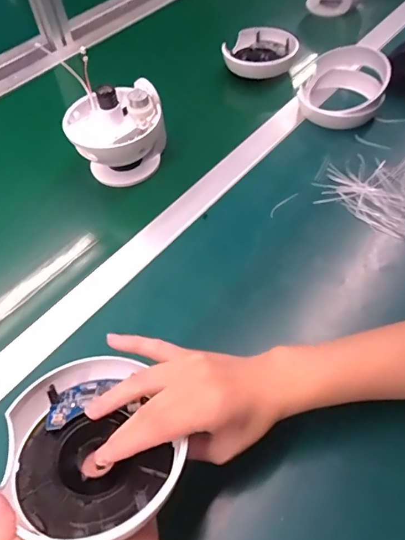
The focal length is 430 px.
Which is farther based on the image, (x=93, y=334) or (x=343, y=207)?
(x=343, y=207)

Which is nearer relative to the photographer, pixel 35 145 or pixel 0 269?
pixel 35 145

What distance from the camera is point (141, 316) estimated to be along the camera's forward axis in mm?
440

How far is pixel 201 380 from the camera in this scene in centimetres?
27.5

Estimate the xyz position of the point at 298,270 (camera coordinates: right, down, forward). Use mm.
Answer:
(101, 1, 454)

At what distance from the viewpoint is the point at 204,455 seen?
0.29 meters

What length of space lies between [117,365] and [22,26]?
1.17 m

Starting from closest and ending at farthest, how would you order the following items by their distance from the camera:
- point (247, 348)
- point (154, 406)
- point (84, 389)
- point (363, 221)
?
point (154, 406)
point (84, 389)
point (247, 348)
point (363, 221)

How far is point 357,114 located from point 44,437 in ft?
1.74

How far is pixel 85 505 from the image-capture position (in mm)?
265

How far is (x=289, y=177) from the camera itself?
529 millimetres

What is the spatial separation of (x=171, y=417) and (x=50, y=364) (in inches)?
7.94

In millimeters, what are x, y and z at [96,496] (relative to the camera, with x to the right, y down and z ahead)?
(-65, 139, 271)

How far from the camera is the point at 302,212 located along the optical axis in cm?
50.3

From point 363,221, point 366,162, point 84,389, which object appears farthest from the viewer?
point 366,162

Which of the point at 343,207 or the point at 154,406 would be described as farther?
the point at 343,207

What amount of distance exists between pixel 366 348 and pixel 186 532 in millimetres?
193

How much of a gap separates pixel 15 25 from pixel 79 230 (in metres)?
0.58

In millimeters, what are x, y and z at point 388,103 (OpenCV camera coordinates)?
(258, -231, 587)

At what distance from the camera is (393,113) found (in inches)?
23.33

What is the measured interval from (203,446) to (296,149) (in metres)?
0.42

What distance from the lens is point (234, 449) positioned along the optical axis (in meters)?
0.29

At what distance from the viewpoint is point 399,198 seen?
19.86 inches
